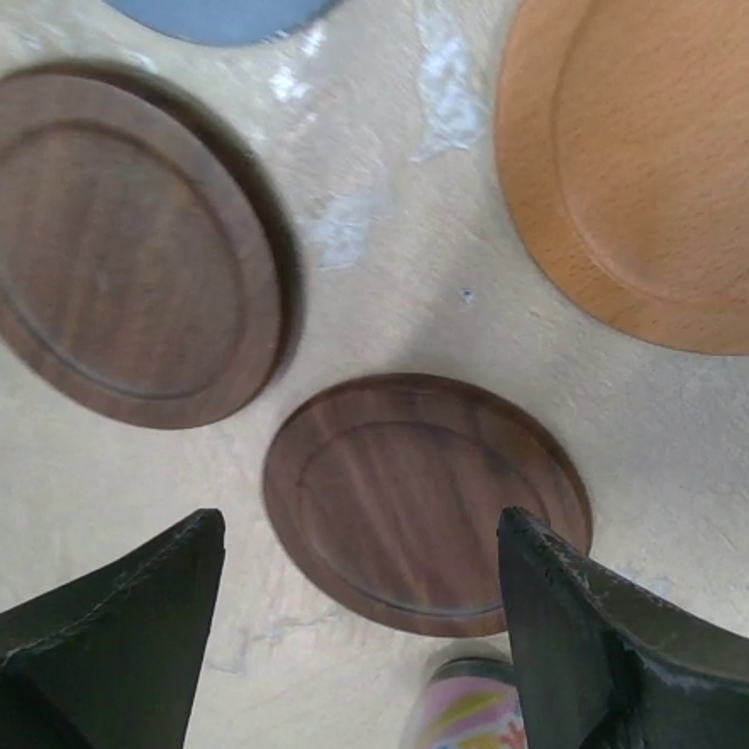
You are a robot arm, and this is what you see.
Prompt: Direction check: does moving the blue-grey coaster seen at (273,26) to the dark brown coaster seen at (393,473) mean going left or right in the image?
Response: right

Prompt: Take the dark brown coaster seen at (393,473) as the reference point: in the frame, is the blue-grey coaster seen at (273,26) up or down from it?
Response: up

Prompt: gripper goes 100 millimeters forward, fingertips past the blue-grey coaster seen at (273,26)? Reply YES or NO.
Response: YES.

